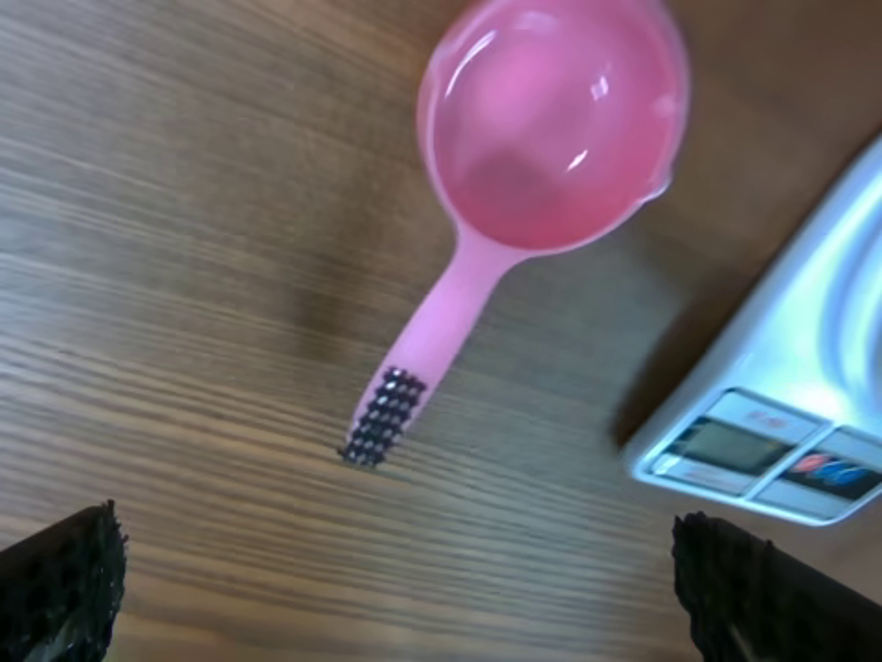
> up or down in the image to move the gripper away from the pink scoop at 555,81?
down
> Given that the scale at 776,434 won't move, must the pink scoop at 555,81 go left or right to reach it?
right
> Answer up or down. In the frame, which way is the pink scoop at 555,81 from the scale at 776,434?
up
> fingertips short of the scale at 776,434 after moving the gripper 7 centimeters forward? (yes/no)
yes
